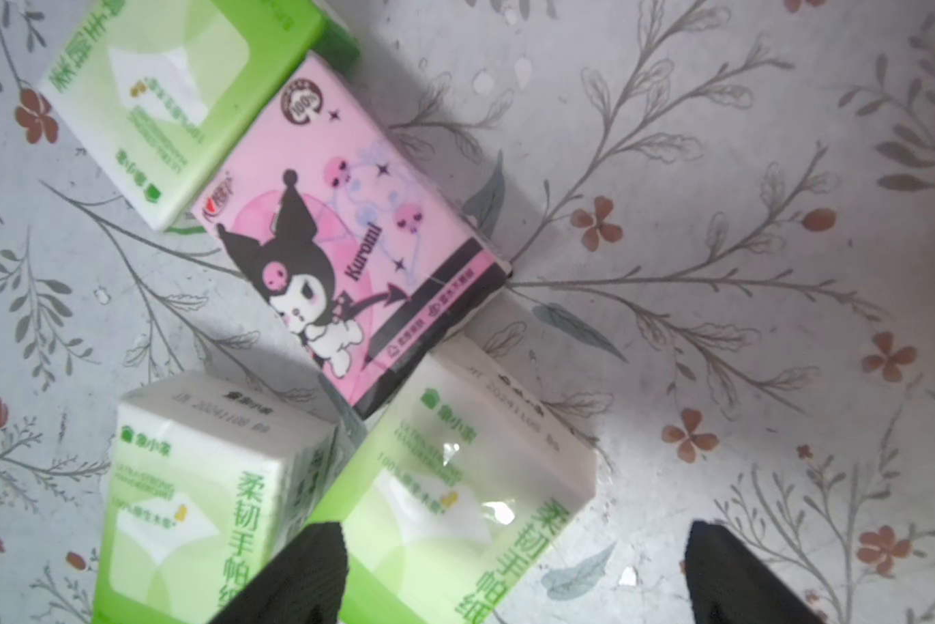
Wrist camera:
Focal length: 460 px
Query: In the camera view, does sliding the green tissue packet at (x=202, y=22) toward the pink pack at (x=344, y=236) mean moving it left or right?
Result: right
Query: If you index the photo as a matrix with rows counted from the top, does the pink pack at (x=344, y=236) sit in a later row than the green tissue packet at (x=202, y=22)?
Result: yes
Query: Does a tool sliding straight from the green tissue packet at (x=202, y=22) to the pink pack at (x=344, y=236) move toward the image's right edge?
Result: yes
